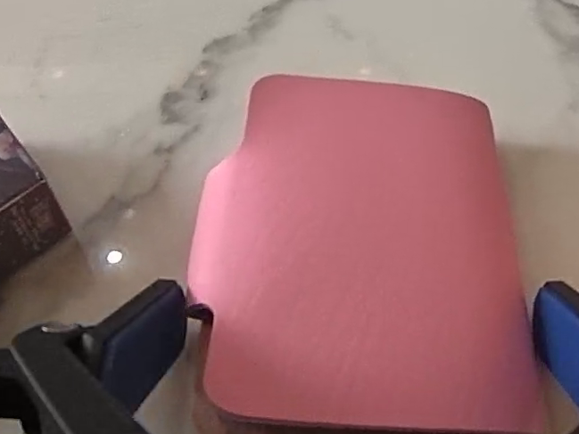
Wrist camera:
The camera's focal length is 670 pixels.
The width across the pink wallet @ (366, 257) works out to 7.7 centimeters.
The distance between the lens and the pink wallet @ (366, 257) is 14.7 centimeters.
